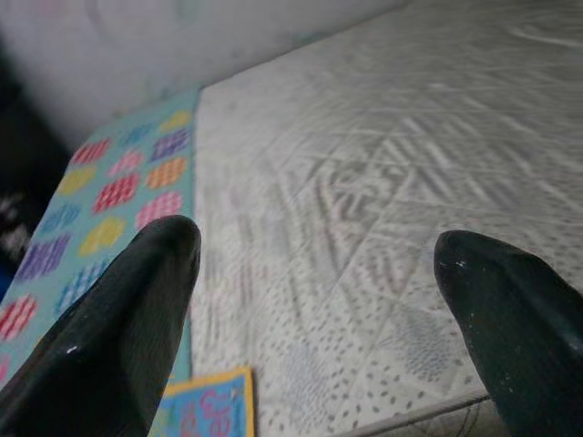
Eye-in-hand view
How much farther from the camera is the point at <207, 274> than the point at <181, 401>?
Approximately 17.5 cm

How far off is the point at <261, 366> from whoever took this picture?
Approximately 49.9 cm

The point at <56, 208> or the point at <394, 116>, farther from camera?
The point at <56, 208>

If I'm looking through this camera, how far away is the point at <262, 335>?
Approximately 53.4 cm

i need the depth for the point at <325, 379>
Approximately 45.8 cm

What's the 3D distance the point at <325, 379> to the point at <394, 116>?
Approximately 60.0 cm

